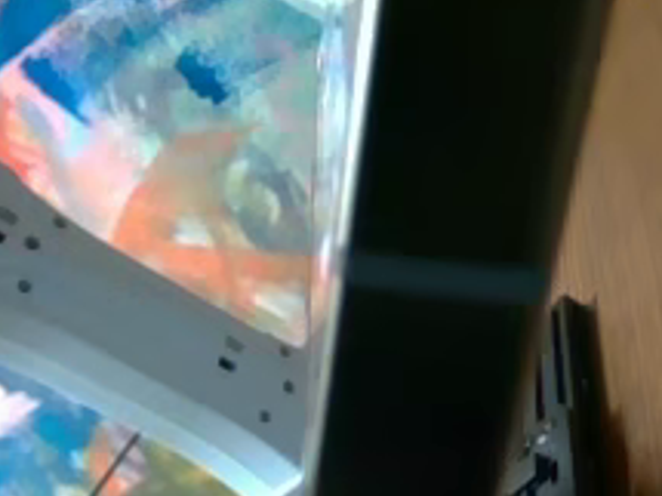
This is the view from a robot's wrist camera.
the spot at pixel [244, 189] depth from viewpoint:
108.6 cm
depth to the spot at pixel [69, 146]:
107.5 cm
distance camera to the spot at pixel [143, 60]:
100.3 cm
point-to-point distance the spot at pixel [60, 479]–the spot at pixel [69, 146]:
58.0 cm
